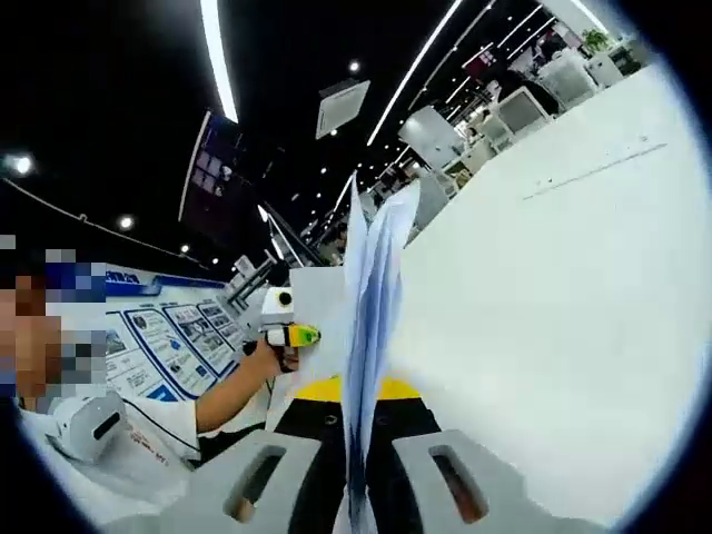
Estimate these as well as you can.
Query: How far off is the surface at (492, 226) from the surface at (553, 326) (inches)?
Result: 10.3
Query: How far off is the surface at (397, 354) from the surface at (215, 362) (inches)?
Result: 115.9
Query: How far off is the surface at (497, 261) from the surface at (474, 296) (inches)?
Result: 2.3
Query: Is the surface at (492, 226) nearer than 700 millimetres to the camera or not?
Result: yes
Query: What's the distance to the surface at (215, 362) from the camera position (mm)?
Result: 2349
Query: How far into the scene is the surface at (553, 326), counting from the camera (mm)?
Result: 114
